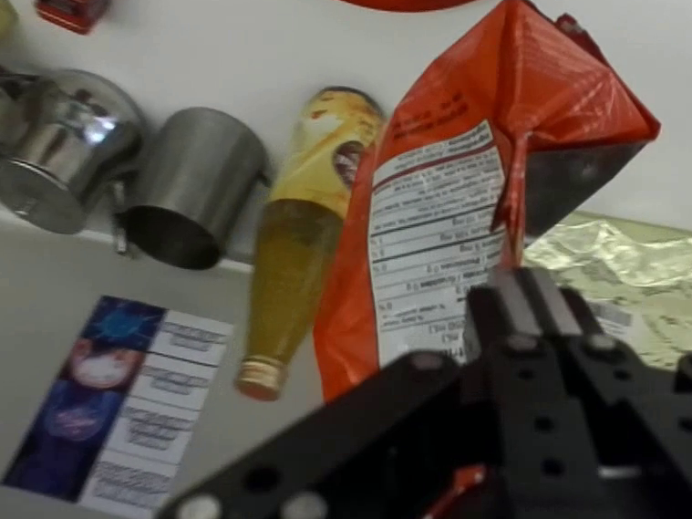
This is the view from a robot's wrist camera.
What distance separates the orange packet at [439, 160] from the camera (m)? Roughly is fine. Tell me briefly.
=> About 0.20 m.
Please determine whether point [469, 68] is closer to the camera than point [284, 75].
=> yes
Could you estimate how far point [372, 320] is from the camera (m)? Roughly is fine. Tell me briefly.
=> Its depth is about 0.20 m.
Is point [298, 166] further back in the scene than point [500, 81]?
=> yes
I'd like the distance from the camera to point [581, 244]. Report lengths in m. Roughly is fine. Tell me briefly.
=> Roughly 0.61 m from the viewpoint.
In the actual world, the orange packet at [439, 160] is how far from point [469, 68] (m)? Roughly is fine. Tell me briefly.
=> The distance is about 0.03 m.
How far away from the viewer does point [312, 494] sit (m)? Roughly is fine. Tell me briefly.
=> About 0.09 m from the camera.
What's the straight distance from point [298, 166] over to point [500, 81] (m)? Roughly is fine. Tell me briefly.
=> Looks like 0.35 m.
